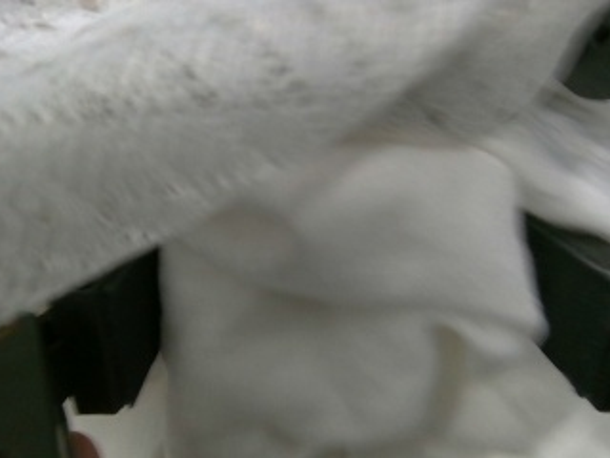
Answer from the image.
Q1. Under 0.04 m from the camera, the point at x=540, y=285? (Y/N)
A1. N

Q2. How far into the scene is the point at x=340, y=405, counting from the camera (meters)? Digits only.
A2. 0.08

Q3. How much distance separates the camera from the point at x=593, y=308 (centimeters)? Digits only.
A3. 7

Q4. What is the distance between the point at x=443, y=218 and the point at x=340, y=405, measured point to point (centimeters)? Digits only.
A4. 4

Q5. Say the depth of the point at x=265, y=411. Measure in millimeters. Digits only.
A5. 84

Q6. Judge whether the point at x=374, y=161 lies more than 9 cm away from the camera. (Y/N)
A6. N

